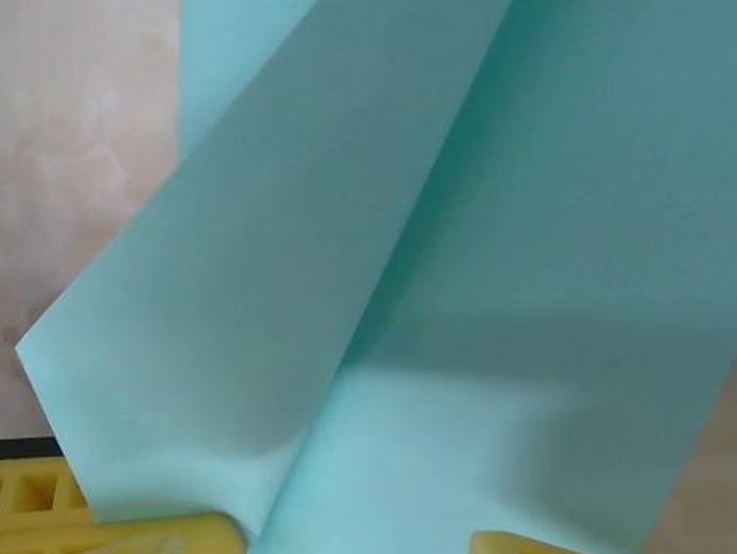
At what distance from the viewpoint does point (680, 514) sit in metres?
0.090

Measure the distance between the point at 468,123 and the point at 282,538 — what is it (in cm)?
9.0

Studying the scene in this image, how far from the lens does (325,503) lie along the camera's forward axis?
0.397ft

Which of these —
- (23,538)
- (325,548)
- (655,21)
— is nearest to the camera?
(655,21)

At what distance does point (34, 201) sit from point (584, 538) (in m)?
0.138

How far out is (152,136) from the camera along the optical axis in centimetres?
12.2

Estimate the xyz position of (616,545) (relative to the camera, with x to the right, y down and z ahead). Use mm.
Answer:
(38, 41, 96)

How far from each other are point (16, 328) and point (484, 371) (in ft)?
0.432

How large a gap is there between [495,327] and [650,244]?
0.080 feet

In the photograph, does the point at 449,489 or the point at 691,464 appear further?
the point at 449,489

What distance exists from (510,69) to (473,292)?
32 mm

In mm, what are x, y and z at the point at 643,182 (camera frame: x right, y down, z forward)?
(35, -12, 83)

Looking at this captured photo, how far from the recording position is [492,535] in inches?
3.36

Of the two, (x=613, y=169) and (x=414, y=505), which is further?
(x=414, y=505)

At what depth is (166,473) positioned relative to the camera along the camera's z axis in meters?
0.089

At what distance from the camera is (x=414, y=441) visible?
109 mm

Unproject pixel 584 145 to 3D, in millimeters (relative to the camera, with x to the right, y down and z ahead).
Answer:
(28, -17, 86)

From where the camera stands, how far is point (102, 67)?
0.408 feet

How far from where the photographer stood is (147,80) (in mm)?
119

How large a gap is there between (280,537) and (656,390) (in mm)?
80

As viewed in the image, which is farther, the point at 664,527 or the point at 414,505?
the point at 414,505

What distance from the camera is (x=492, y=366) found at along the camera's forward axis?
0.325 feet

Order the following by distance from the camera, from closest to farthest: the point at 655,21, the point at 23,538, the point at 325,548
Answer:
the point at 655,21 → the point at 23,538 → the point at 325,548
